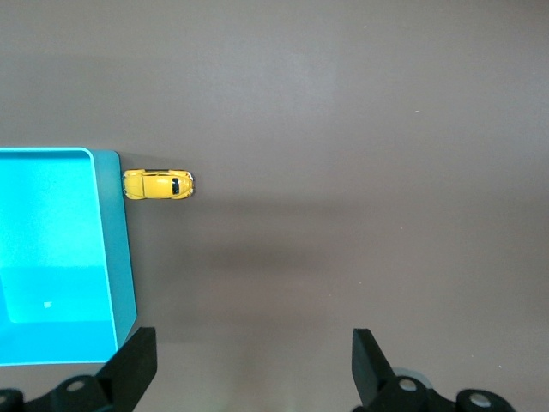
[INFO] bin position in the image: (x=110, y=249)
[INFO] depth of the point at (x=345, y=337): 63 centimeters
